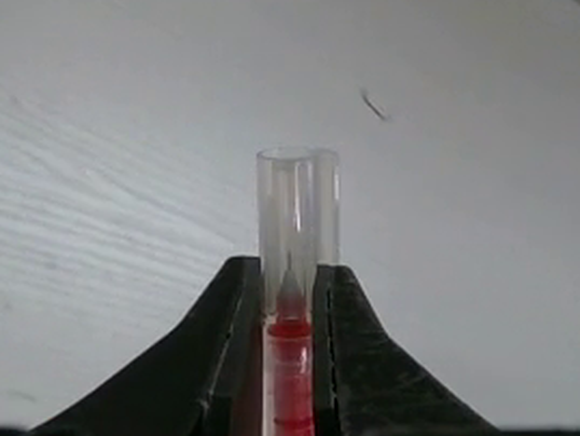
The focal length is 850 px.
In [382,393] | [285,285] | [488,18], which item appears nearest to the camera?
[382,393]

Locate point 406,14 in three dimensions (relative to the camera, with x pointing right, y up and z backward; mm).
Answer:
(56, 98, -400)

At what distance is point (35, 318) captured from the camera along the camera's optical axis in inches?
11.45

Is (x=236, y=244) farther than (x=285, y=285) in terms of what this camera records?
Yes

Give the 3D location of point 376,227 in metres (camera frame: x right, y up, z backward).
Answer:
(0.039, -0.004, -0.378)

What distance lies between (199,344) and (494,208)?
339mm

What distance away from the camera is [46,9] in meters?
0.301

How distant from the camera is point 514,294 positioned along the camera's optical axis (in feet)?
1.395

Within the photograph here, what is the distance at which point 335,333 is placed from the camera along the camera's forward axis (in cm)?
10.6

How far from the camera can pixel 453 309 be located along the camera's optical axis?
401 millimetres

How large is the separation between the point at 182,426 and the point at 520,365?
372mm

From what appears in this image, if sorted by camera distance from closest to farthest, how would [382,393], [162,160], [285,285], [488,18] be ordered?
[382,393] → [285,285] → [162,160] → [488,18]

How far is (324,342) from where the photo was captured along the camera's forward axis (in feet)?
0.346

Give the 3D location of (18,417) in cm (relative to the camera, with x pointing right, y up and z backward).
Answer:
(-9.0, -6.6, -28.5)

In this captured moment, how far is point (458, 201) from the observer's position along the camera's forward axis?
16.05 inches

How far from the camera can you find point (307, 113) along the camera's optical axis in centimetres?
36.1

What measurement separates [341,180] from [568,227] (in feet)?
0.509

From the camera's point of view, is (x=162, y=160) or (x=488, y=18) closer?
(x=162, y=160)

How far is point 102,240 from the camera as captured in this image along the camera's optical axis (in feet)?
1.004

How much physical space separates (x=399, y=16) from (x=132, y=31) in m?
0.138

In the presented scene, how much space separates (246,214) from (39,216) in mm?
83

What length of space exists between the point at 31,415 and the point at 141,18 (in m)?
0.149
